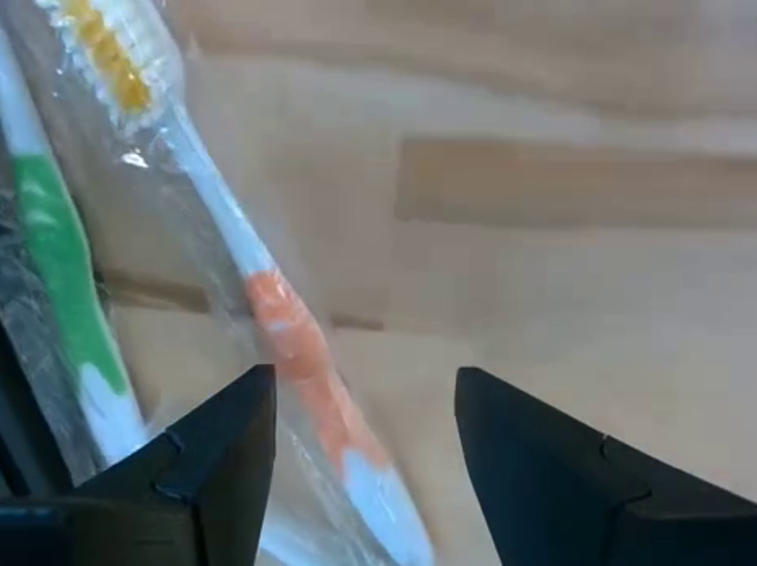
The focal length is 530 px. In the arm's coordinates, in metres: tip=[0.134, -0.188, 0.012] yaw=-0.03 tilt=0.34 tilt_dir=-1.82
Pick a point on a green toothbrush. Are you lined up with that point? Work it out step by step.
Green toothbrush: pixel (54, 244)
Spot straight below the gripper: (364, 362)
Error right in the image ~ -0.062 m
Error up in the image ~ 0.028 m
Image right, in the arm's axes = (cos(yaw), sin(yaw)) = (cos(-0.03), sin(-0.03)) = (1.000, -0.030)
Image up, in the arm's axes = (-sin(yaw), cos(yaw)) = (0.030, 1.000)
Move = error right * image right + error up * image up = -0.062 * (1.000, -0.030) + 0.028 * (0.030, 1.000) = (-0.061, 0.030) m
Target = tip + move = (0.134, -0.188) + (-0.061, 0.030) = (0.073, -0.158) m
Distance to move = sqrt((-0.061)**2 + 0.030**2) = 0.068 m
Lined up (within 0.02 m)? 0.068 >= 0.02, so no
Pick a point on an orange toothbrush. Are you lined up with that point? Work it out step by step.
Orange toothbrush: pixel (282, 343)
Spot straight below the gripper: (364, 362)
Error right in the image ~ -0.018 m
Error up in the image ~ 0.005 m
Image right, in the arm's axes = (cos(yaw), sin(yaw)) = (cos(-0.03), sin(-0.03)) = (1.000, -0.030)
Image up, in the arm's axes = (-sin(yaw), cos(yaw)) = (0.030, 1.000)
Move = error right * image right + error up * image up = -0.018 * (1.000, -0.030) + 0.005 * (0.030, 1.000) = (-0.018, 0.006) m
Target = tip + move = (0.134, -0.188) + (-0.018, 0.006) = (0.116, -0.182) m
Distance to move = sqrt((-0.018)**2 + 0.006**2) = 0.019 m
Lined up (within 0.02 m)? 0.019 < 0.02, so yes
